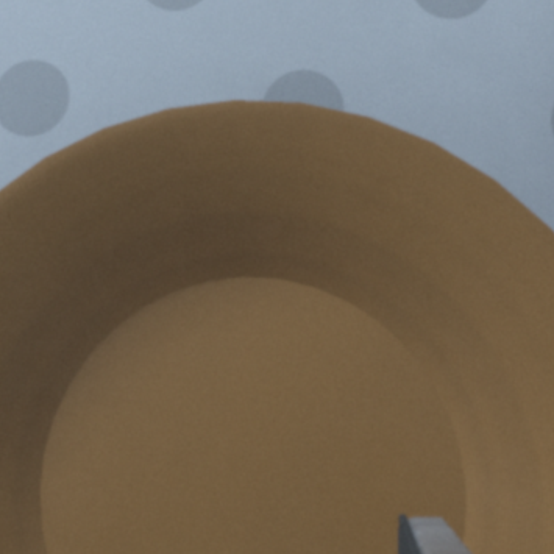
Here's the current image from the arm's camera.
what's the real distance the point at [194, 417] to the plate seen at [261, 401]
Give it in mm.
14

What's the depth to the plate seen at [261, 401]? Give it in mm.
157

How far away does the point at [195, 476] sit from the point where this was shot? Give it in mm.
157

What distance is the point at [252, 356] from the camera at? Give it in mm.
158

